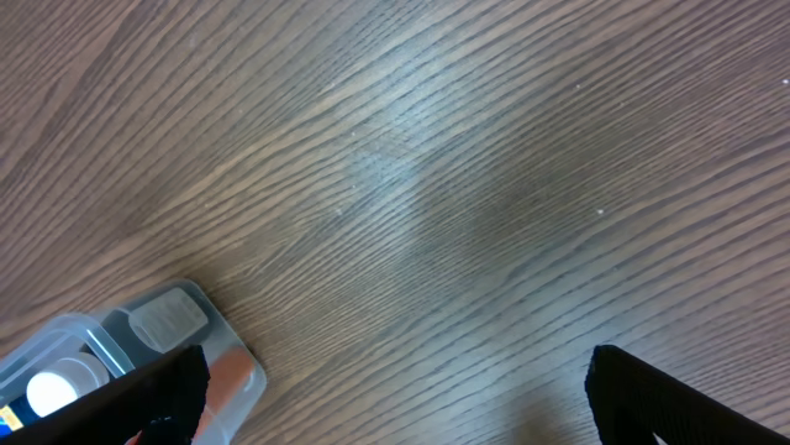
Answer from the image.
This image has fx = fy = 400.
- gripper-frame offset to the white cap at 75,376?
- left by 17 centimetres, down by 9 centimetres, forward by 8 centimetres
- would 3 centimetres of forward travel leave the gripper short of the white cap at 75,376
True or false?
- true
